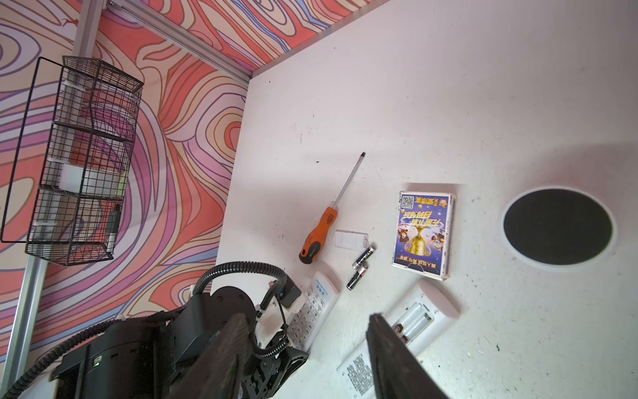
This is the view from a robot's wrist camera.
Operator: How far into the scene is the open remote at 412,319, counting from the camera, in millimetres?
Robot: Depth: 258 millimetres.
Operator: hey which is further back, the point at 544,231 or the point at 86,229
Robot: The point at 86,229 is further away.
Operator: Distance from camera to the point at 93,313 minus distance to the point at 392,159: what is it, in millimetres?
Robot: Depth difference is 239 millimetres.
Operator: At what distance from the camera does the point at 322,273 appear, in millimetres?
Robot: The depth is 364 millimetres.
Operator: Give an estimate of the distance between the point at 472,304 and the open remote at 412,319. [millimetres]
Robot: 63 millimetres or so.
Operator: Compute the depth of the point at 381,264 in camera coordinates. [millimetres]
Robot: The camera is 311 millimetres from the point at 381,264.
Operator: Measure the point at 93,313 to the point at 381,264, straight line. [millimetres]
Robot: Close to 714 millimetres.
